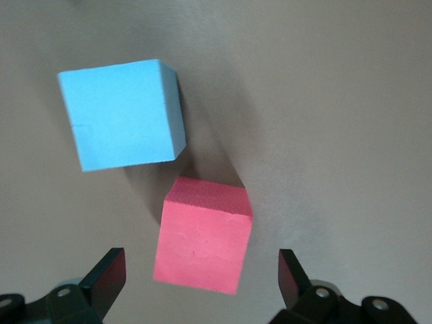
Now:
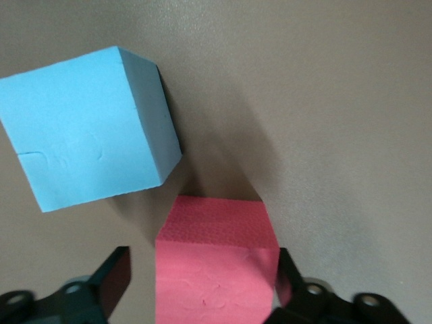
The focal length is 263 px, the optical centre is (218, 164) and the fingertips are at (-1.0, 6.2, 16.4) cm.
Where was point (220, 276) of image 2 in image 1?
[208, 233]
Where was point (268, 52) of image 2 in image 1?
[261, 73]
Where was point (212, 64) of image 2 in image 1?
[218, 77]
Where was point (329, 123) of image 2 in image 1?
[302, 132]
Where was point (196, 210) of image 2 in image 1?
[193, 187]
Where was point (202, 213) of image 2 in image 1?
[198, 189]
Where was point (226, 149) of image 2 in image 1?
[221, 144]
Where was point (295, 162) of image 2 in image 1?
[274, 160]
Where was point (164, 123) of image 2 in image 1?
[178, 117]
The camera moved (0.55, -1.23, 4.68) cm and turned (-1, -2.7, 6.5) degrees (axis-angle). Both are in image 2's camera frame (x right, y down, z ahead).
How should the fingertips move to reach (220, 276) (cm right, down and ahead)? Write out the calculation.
Match in image 1: (208, 233)
Lens distortion: small
Corrected for the turn = (208, 233) rotated by (1, 2.7, -6.5) degrees = (228, 228)
Parallax in y = 228 - 276 = -48 px
Pixels from centre = 228 - 164 = 64 px
Depth = (focal length × move down - pixels from centre × move ahead) / parallax = (263 × (-1.23) - 64 × 4.68) / (-48) = (-323.49 - 299.52) / (-48) = -623.01 / (-48) = 13.0 cm
Right of the camera = (x - centre x) × depth / focal length = (220 - 218) × 13.0 / 263 = 0.1 cm
Down from the camera = (y - centre y) × depth / focal length = (276 - 164) × 13.0 / 263 = 5.5 cm
From the fingertips = (right, down, depth) - fingertips = (0.1, 5.5, 13.0) - (-1.0, 6.2, 16.4) = (1.1, -0.7, -3.4) cm
Between the fingers? maybe
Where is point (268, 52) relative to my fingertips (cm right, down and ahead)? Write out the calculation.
Match in image 1: (261, 73)
Lens distortion: small, but the point shifts too little to triangulate reliably
Depth ≈ 15.6 cm
Right of the camera = (x - centre x) × depth / focal length = (268 - 218) × 15.6 / 263 = 3.0 cm
Down from the camera = (y - centre y) × depth / focal length = (52 - 164) × 15.6 / 263 = -6.6 cm
From the fingertips = (right, down, depth) - fingertips = (3.0, -6.6, 15.6) - (-1.0, 6.2, 16.4) = (4.0, -12.8, -0.8) cm
Between the fingers? no
